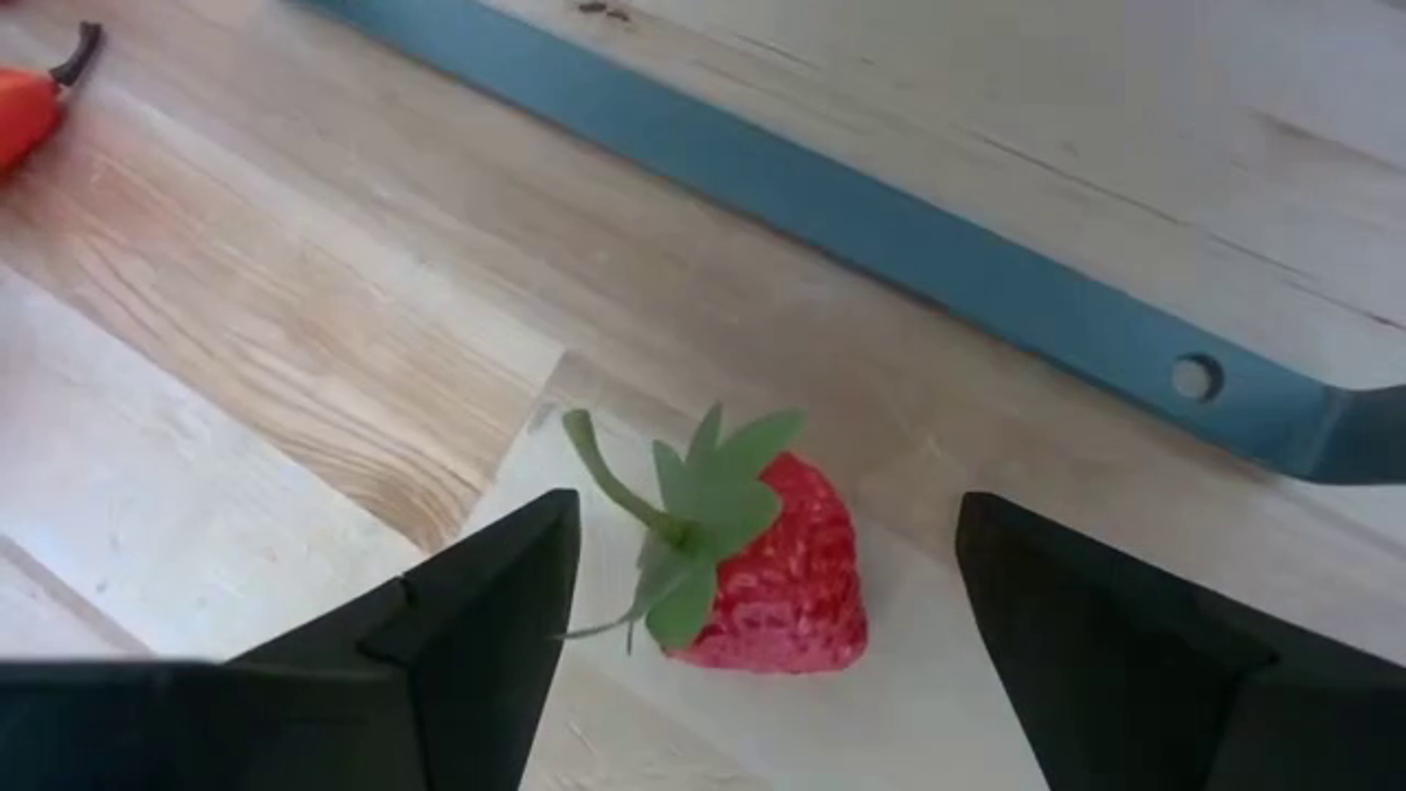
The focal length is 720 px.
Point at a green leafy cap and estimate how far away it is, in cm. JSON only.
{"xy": [719, 513], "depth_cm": 10.9}
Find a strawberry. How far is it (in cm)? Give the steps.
Position in the image: (750, 605)
Endpoints: (712, 409), (718, 666)
Size in the image = √((718 - 712)² + (666 - 409)²) = 257 px
Physical size ≈ 4.0 cm
Depth = focal length · physical size / size in the image = 720 · 4.0 / 257 = 11.2 cm
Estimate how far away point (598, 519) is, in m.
0.122
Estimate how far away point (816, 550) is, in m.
0.105
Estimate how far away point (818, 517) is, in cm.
10.7
